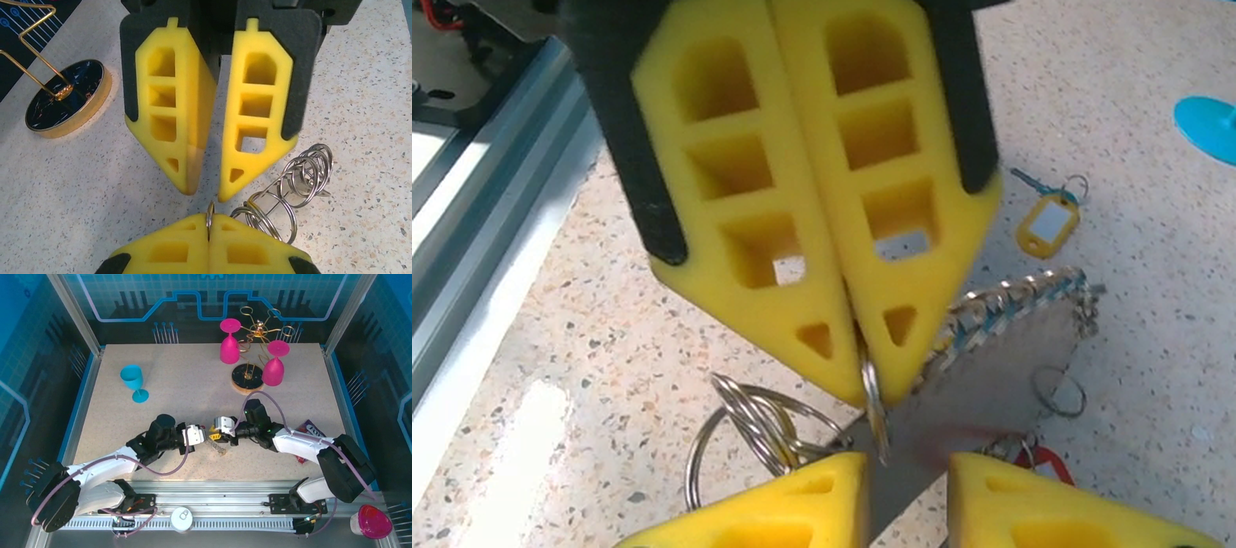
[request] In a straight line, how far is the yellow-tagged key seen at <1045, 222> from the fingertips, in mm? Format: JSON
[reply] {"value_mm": 247}
